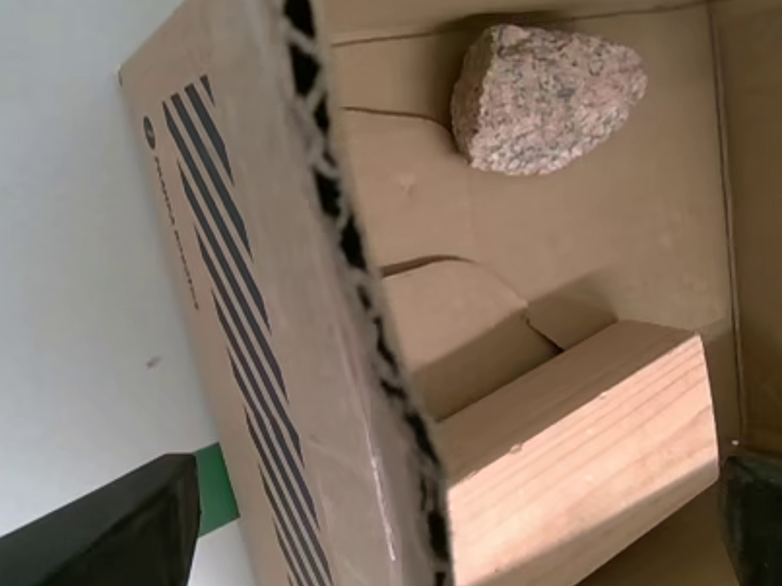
### Not the length, the width: how wide is the rock at (540, 94)? Give it in inches.
1.7

### Please tell me the depth of the rock at (540, 94) as seen from the camera. Give it in inches.
9.4

